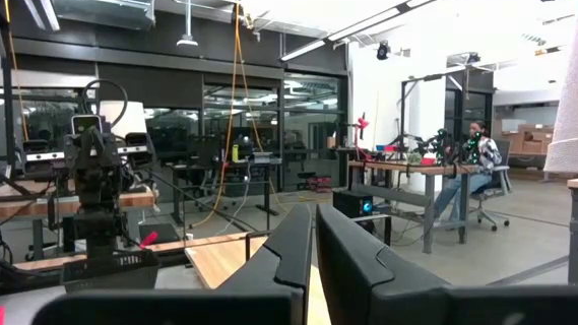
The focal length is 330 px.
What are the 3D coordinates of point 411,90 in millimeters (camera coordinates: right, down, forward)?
(1638, -953, 4420)

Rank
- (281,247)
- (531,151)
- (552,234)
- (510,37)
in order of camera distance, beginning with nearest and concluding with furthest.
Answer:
1. (281,247)
2. (552,234)
3. (510,37)
4. (531,151)

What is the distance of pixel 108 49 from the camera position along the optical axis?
4.345 meters

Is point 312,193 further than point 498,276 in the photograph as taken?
Yes

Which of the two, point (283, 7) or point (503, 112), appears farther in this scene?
point (503, 112)

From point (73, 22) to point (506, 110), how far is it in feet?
20.917

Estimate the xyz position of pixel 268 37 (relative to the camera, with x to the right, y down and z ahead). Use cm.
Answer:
(-32.1, -198.4, 526.8)

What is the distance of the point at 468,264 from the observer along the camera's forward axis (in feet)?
9.532

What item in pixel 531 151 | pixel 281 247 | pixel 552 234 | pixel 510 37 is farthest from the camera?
pixel 531 151

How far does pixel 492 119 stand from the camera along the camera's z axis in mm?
5364

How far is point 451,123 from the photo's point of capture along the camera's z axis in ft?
16.085

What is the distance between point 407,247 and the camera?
3334 millimetres

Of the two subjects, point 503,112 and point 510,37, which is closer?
point 510,37

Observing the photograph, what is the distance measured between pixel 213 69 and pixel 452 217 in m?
3.766

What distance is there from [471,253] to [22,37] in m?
5.582

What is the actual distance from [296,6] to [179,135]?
2.358m

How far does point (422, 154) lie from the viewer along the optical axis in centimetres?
343.9

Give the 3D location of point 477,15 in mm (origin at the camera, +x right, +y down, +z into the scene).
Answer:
(2407, -1869, 4205)

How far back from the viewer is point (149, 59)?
4.555 metres

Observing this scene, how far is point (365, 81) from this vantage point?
18.136ft

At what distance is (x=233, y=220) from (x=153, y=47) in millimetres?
2647

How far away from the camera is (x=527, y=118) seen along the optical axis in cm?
511.1

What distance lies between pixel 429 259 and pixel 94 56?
4.607 m
